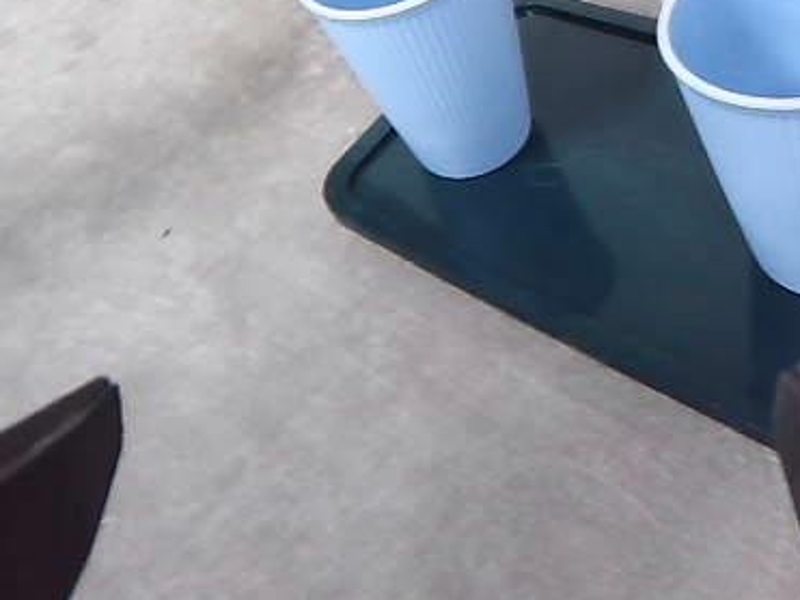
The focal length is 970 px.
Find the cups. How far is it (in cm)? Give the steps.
Position in the image: (417, 24)
Edge pixels: (340, 49), (514, 17)
Span in the image = sqrt((514 - 340)^2 + (49 - 17)^2) = 177 px
True span: about 7.0 cm
Distance from the camera = focal length * true span / span in the image = 970 * 7.0 / 177 = 38.4 cm
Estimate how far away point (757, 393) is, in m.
0.323
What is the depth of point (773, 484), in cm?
30.7
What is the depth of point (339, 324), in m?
0.407
